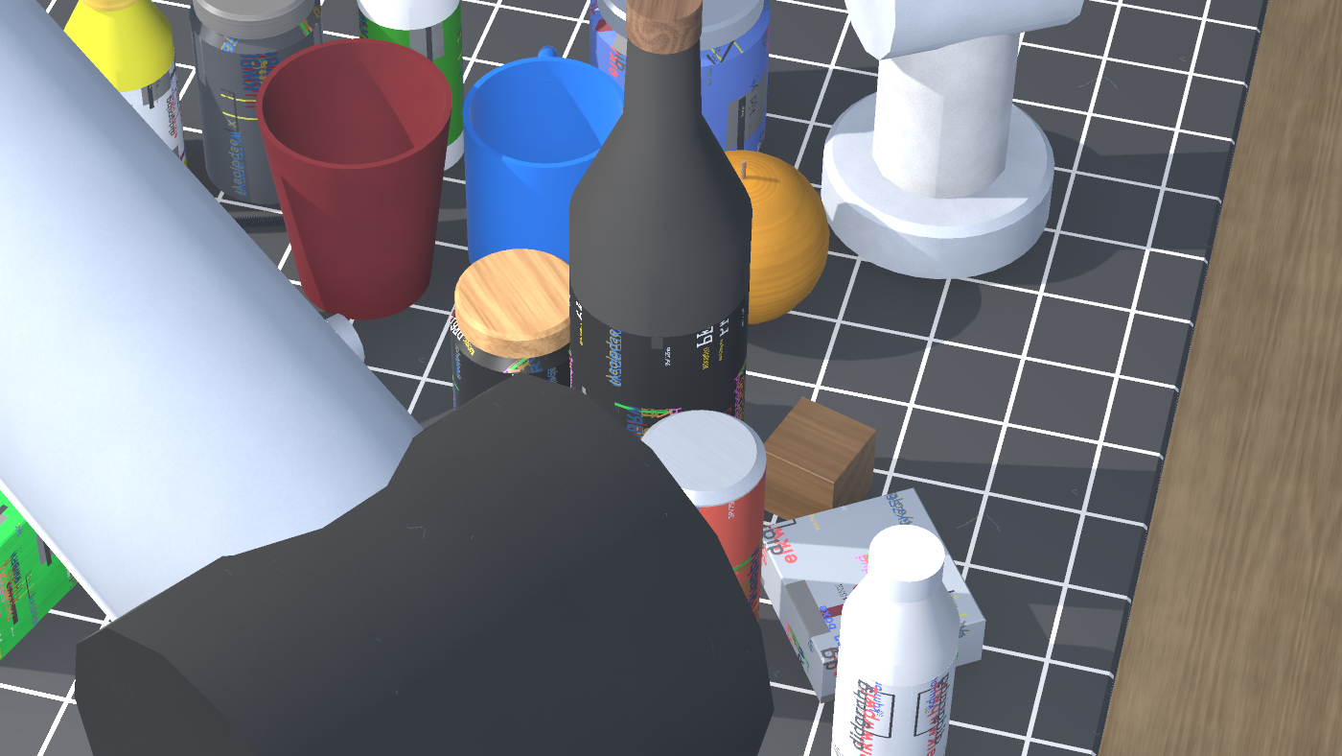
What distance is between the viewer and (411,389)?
1.632 meters

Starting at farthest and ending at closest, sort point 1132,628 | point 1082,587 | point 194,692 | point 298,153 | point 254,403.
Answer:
point 1132,628, point 298,153, point 1082,587, point 254,403, point 194,692

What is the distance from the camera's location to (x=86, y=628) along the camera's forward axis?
5.018 feet

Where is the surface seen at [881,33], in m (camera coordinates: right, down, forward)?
(0.096, -0.157, 1.593)

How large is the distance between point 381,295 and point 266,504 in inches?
35.79

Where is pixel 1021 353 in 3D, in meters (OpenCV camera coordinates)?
(0.166, -0.012, 1.654)

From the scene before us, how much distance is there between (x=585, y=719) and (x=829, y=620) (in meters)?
0.775

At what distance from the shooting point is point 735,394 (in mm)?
1501

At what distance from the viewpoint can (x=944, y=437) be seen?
5.302 ft

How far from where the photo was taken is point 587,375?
1.486 meters

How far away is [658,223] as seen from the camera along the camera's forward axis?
55.64 inches

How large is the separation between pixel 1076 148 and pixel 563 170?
0.292m

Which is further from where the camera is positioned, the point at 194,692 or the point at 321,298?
the point at 321,298

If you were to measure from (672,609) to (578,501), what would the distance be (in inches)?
1.20

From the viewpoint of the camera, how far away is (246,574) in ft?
2.409

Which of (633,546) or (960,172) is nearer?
(633,546)

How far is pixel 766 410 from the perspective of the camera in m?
1.627
